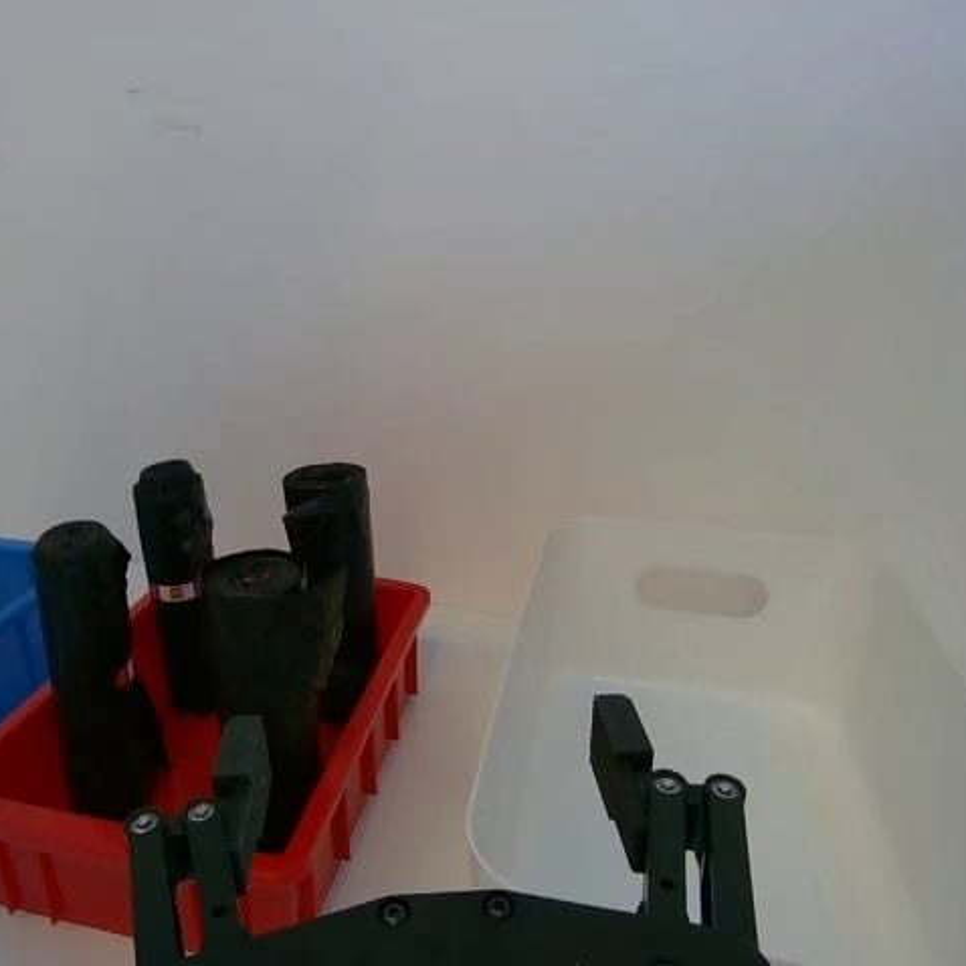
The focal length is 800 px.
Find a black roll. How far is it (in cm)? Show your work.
Position in the image: (112, 734)
Endpoints: (50, 679), (130, 664)
Size in pixels = √((130 − 50)² + (679 − 664)²) = 81 px
Actual size ≈ 3.7 cm
Depth = focal length × actual size / size in pixels = 800 × 3.7 / 81 = 36.5 cm
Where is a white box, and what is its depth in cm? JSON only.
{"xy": [781, 663], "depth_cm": 49.0}
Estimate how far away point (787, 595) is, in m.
0.48
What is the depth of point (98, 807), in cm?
40.7
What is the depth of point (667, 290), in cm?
49.4
